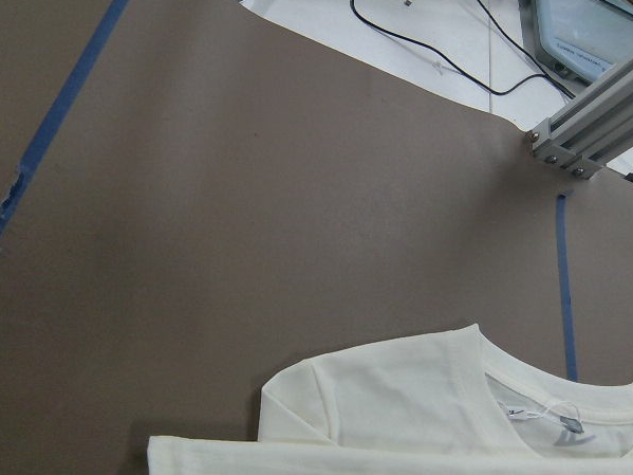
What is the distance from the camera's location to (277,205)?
33.6cm

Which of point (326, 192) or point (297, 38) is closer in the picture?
point (326, 192)

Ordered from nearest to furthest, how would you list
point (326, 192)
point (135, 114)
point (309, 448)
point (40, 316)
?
point (40, 316), point (309, 448), point (135, 114), point (326, 192)

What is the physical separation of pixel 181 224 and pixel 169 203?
0.052 ft

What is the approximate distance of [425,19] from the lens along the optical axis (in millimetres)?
667

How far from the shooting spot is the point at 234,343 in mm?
286

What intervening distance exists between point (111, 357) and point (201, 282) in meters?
0.06

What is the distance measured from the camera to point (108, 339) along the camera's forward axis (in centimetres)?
26.2

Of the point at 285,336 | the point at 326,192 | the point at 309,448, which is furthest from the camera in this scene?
the point at 326,192

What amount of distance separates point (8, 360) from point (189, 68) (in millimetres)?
224

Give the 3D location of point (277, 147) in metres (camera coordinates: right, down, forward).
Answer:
(-0.028, -0.065, 0.356)

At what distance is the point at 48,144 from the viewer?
296 mm

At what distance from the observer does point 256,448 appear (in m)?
0.26

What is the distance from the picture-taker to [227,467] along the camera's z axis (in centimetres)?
25.1

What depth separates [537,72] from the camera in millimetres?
712

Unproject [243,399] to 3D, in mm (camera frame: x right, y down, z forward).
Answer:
(-41, 91, 275)

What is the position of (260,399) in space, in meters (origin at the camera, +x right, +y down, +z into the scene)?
(-0.032, 0.092, 0.279)

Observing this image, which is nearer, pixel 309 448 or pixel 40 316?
pixel 40 316

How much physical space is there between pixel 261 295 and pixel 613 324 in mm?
301

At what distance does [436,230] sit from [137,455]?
0.25 m

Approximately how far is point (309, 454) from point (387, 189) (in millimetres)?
197

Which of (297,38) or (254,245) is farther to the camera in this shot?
(297,38)

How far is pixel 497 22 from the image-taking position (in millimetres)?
728
